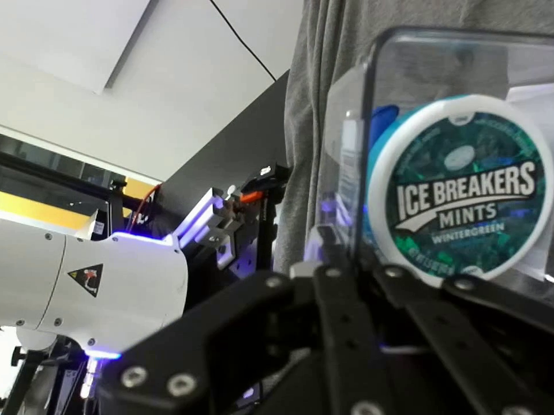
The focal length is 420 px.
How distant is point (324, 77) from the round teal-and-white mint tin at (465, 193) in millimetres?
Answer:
They're about 346 mm apart.
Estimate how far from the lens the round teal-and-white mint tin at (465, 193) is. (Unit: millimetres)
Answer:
Looks like 156 mm.
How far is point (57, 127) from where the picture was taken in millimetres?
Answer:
Depth: 1265 mm.
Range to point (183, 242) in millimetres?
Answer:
Roughly 550 mm from the viewpoint.
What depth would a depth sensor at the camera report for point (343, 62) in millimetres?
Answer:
That's 463 mm.
